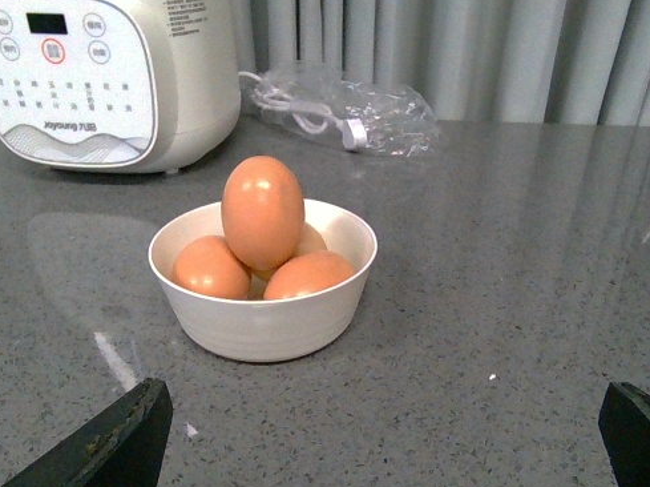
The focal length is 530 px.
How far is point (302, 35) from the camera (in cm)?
65.2
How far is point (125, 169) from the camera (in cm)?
46.3
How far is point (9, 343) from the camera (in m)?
0.28
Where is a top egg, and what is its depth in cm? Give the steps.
Location: (262, 209)
Edges: (262, 156), (262, 270)
Span in the image = 270 - 156 = 114 px
Real span: about 5.9 cm
Distance from the camera = focal length * real span / span in the image = 530 * 5.9 / 114 = 27.4 cm
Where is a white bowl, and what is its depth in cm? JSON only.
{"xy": [283, 329], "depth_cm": 24.7}
